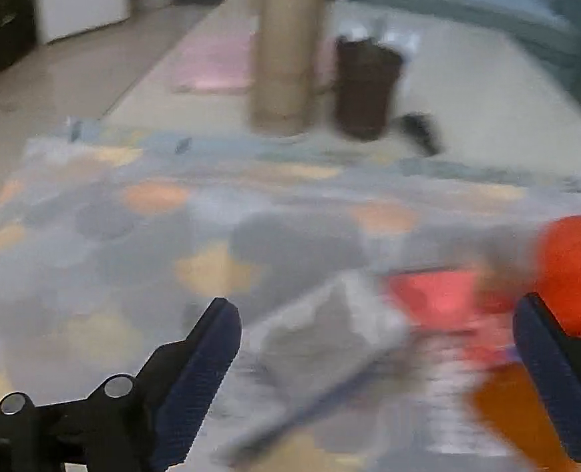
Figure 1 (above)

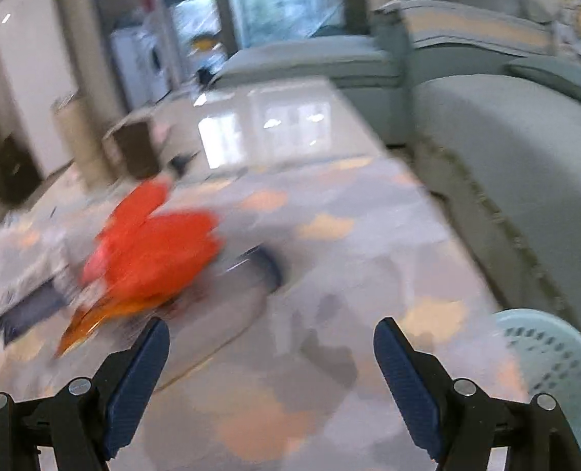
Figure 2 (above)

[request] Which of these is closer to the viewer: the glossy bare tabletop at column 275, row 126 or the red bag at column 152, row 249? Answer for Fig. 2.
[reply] The red bag is closest.
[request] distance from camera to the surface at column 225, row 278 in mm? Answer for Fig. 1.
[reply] Its depth is about 280 mm.
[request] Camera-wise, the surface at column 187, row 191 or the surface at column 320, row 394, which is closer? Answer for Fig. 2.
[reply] That would be the surface at column 320, row 394.
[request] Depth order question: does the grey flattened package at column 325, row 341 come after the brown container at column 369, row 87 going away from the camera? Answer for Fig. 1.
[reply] no
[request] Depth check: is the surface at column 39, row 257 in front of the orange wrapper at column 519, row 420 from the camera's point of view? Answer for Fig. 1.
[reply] no
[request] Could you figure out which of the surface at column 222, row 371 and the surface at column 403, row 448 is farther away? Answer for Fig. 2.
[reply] The surface at column 222, row 371 is the more distant one.
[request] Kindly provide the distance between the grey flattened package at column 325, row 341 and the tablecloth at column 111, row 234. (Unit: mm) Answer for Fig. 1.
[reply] They're about 190 mm apart.
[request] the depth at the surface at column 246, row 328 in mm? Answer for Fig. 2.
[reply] About 236 mm from the camera.
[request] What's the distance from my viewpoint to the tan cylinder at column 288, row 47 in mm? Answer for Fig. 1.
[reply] 337 mm, roughly.
